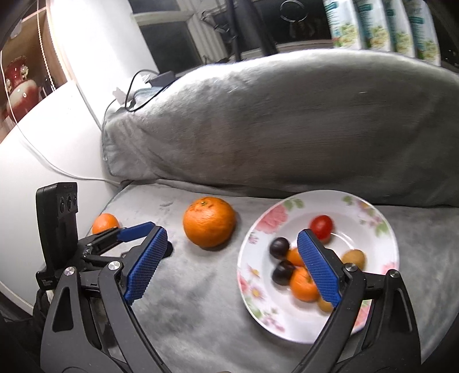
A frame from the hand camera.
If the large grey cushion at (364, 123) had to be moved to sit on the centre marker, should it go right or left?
Left.
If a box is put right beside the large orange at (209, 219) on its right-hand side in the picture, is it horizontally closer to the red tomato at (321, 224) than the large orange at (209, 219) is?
Yes.
